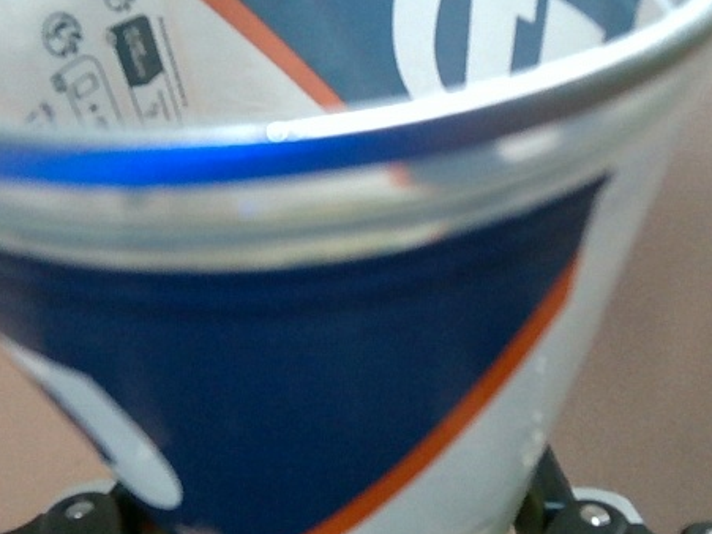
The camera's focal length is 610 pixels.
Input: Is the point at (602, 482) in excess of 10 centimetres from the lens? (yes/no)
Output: Yes.
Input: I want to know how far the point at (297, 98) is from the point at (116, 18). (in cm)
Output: Somewhere around 4.9 centimetres.
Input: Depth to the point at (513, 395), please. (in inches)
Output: Somewhere near 6.5 inches.
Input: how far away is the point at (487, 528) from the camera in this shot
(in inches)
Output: It's 4.8 inches away.
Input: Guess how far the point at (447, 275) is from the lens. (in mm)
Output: I'd estimate 97 millimetres.
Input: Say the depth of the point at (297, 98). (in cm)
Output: It's about 16.8 centimetres away.
